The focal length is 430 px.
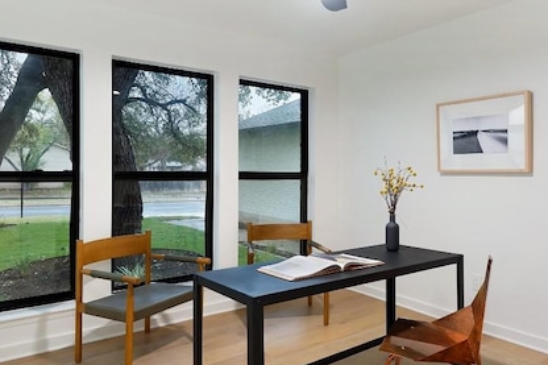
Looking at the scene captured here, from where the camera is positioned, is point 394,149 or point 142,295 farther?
point 394,149

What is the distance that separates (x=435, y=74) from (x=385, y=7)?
2.53 feet

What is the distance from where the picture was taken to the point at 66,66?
3.29 m

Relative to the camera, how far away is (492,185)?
10.5 feet

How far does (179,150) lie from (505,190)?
103 inches

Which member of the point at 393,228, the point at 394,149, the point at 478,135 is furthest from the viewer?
the point at 394,149

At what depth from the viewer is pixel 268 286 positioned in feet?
6.07

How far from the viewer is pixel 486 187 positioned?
3233 millimetres

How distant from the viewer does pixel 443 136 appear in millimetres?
3494

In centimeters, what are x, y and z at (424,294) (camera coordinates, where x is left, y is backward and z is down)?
(-133, -376, 98)

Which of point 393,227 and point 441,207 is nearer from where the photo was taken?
point 393,227

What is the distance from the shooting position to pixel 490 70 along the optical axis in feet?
10.4

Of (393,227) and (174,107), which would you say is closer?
(393,227)

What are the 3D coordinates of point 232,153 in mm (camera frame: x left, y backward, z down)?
(358, -3872, -261)

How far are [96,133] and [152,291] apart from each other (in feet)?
3.99

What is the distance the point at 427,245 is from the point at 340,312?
95cm

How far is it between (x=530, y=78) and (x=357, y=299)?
8.07 ft

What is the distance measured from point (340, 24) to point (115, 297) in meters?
2.72

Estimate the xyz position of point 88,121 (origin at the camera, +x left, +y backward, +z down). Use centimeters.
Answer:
(133, -324, -44)

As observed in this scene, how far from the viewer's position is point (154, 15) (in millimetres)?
3458

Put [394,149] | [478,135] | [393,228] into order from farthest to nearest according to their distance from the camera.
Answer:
[394,149]
[478,135]
[393,228]

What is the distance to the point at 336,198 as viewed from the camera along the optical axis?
4.61 m

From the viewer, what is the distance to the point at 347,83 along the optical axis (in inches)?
177
